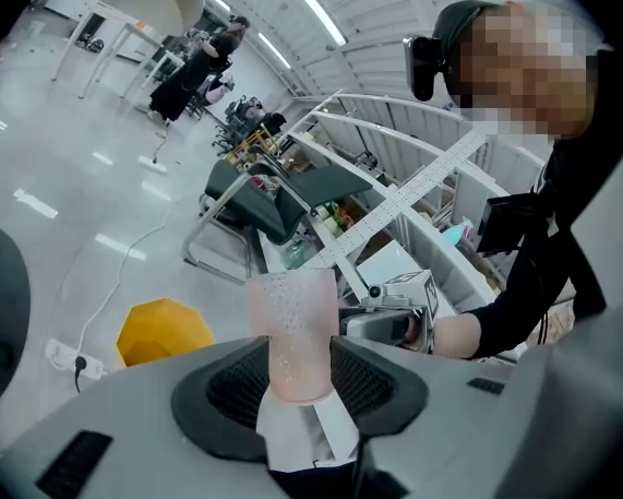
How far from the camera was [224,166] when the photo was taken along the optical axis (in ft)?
2.701

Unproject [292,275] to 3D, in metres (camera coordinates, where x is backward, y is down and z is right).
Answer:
(-0.108, 0.018, -0.012)

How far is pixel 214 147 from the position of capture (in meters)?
2.399

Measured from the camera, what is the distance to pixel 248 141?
2045 millimetres

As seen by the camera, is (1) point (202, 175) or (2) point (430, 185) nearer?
(2) point (430, 185)

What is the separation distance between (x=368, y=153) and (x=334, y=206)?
52.0 cm

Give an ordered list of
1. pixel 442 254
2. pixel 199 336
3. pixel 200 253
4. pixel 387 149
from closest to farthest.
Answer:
pixel 199 336 < pixel 442 254 < pixel 200 253 < pixel 387 149

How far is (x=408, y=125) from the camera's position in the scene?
51.69 inches

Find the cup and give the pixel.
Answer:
(296,333)

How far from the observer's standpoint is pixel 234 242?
4.020ft

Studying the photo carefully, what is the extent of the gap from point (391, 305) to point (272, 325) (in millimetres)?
170

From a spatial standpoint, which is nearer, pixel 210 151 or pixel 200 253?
pixel 200 253

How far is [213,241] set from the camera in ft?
3.366

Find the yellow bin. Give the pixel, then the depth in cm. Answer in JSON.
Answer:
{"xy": [163, 331], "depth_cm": 36.3}

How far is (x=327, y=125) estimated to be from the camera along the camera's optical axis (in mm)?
1891

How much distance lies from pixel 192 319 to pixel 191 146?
2.347 meters

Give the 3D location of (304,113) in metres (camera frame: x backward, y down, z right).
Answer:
(-2.717, -2.677, -0.092)

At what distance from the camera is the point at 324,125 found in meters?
1.993

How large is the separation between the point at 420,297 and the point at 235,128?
336.1cm
